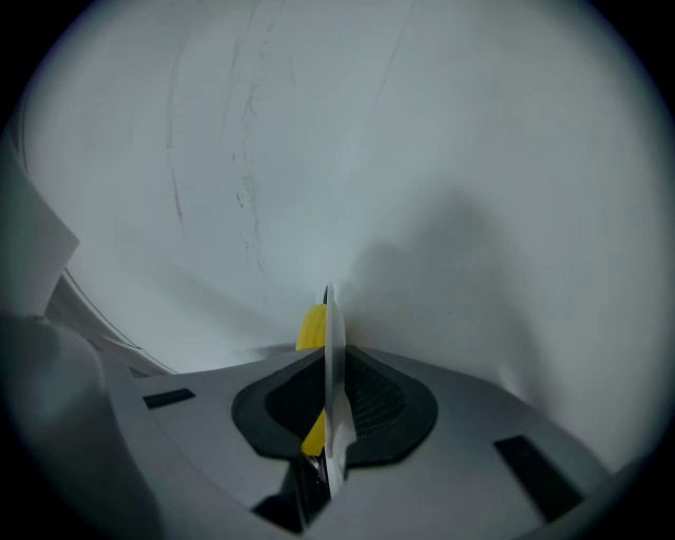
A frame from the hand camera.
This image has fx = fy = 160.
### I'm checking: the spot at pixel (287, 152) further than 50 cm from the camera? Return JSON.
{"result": false}

